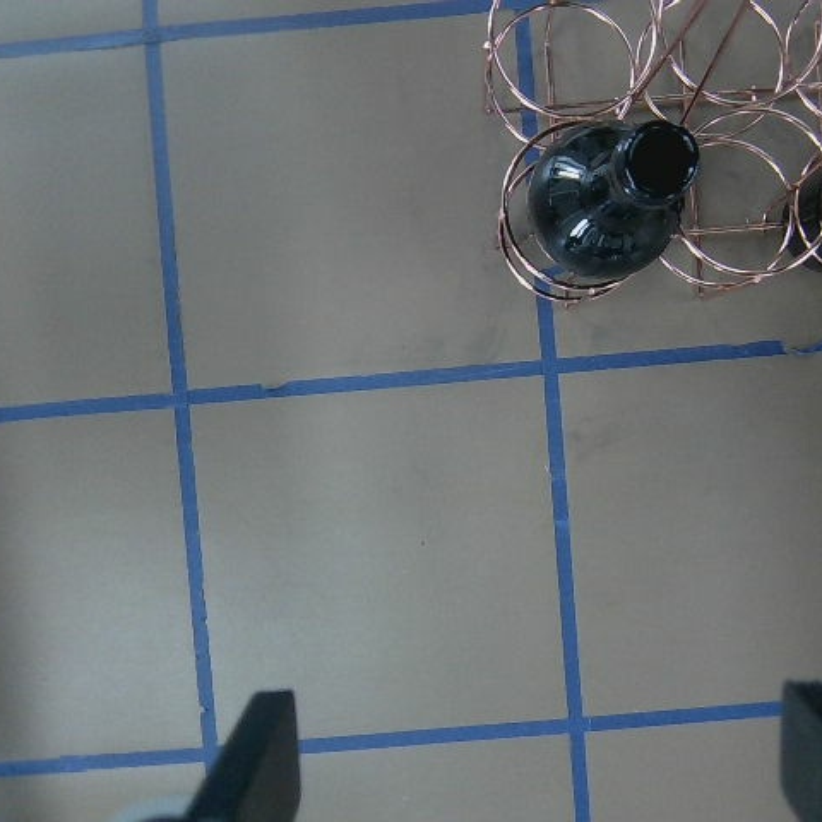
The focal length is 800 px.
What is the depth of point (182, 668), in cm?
52.9
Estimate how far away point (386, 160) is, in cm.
51.8
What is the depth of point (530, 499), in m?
0.524
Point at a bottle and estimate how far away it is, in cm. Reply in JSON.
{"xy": [610, 184], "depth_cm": 29.3}
